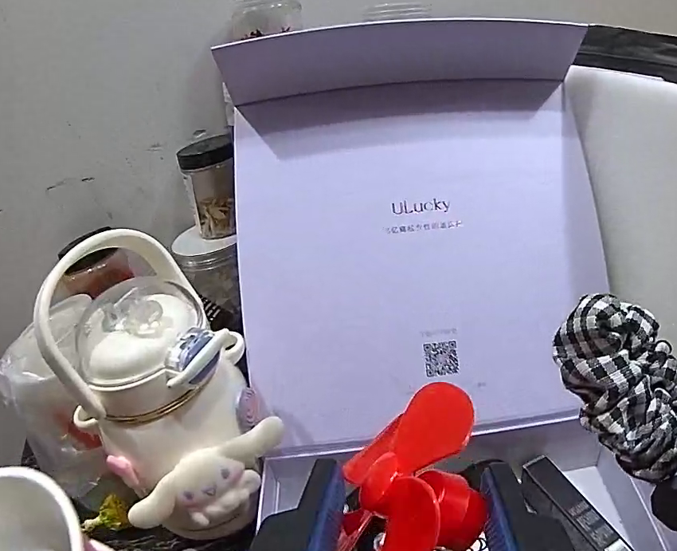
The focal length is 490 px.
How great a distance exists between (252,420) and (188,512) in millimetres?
63

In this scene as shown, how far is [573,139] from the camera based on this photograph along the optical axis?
0.286m

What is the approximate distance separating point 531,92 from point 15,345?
1.275 feet

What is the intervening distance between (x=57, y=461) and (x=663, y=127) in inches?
16.43

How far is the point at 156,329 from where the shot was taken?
0.233m

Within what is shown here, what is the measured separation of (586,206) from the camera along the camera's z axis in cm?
27.7

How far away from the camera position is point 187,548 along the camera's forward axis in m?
0.281

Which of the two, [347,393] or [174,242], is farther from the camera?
[174,242]

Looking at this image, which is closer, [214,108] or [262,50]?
[262,50]

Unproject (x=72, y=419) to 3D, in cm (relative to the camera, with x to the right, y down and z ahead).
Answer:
(-16.5, 7.9, 25.7)

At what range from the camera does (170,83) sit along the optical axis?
0.406m

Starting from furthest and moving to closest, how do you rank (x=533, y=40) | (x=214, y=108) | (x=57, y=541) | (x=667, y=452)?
(x=214, y=108)
(x=533, y=40)
(x=57, y=541)
(x=667, y=452)

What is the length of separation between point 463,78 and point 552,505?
27.5 cm

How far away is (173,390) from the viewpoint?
226 millimetres

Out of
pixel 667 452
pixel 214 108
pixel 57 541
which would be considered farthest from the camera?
pixel 214 108

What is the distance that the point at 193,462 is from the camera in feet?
0.753

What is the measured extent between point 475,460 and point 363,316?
11.1cm

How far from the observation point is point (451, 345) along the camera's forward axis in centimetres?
27.1

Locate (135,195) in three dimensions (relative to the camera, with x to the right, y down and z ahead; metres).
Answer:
(-0.197, -0.081, 0.440)

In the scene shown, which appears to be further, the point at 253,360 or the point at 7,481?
the point at 253,360

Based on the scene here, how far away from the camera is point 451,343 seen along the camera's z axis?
271mm

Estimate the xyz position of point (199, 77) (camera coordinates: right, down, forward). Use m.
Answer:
(-0.130, -0.182, 0.411)

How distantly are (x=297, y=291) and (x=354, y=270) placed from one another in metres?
0.035
